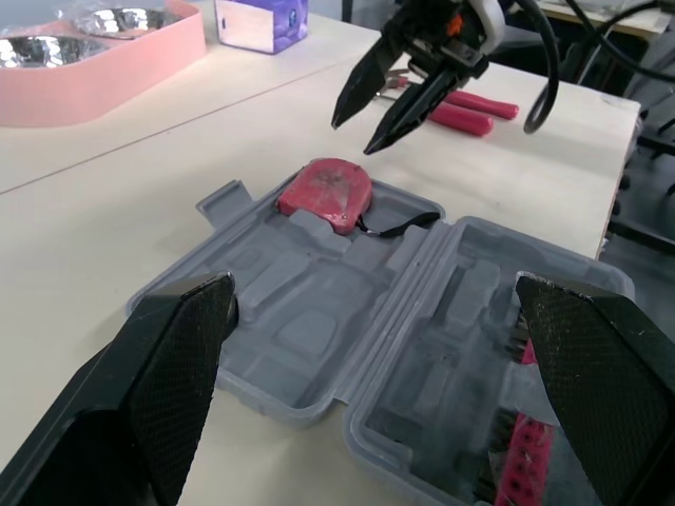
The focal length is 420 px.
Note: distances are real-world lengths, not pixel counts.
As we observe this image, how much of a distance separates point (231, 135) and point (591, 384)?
39.7cm

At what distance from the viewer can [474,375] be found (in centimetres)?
21.8

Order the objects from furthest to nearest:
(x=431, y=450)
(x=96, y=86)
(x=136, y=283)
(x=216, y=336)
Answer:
(x=96, y=86)
(x=136, y=283)
(x=431, y=450)
(x=216, y=336)

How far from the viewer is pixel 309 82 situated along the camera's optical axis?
1.765 feet

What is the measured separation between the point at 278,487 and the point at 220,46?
0.619 meters

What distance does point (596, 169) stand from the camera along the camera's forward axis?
42.8cm

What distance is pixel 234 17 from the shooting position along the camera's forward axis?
58.2cm

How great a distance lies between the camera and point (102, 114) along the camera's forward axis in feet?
1.398

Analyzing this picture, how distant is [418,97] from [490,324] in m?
0.157

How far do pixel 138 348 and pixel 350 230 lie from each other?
0.238m

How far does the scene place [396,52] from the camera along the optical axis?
0.288m

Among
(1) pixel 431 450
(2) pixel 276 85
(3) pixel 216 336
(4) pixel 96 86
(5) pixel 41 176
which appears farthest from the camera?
(2) pixel 276 85

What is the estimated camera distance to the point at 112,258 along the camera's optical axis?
0.866ft

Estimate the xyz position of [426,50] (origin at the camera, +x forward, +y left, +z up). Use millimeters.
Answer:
(282, -60, 137)

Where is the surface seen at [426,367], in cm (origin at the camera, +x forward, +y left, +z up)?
(21.7, -4.6, -6.1)

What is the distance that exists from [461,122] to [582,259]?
23.7cm

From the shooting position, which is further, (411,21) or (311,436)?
(411,21)

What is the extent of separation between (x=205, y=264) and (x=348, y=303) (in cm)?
9.1

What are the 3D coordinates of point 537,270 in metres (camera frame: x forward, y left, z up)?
(0.285, -0.137, -0.013)

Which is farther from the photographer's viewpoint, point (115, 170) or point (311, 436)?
point (115, 170)

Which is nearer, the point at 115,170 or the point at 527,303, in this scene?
the point at 527,303

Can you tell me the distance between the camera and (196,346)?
0.078 metres

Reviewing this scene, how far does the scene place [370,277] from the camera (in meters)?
0.263
